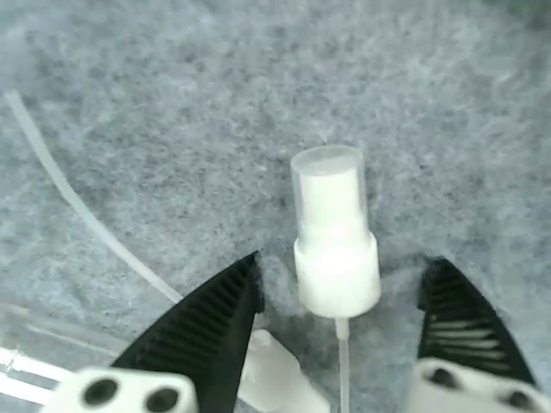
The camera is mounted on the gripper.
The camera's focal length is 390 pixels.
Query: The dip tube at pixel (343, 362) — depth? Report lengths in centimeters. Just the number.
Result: 14.7
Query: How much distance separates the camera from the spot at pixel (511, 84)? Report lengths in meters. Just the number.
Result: 0.093
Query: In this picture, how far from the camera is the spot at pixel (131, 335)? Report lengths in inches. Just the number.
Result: 6.0
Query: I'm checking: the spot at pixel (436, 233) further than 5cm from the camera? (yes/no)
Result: yes
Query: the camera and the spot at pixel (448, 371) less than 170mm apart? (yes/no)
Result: yes
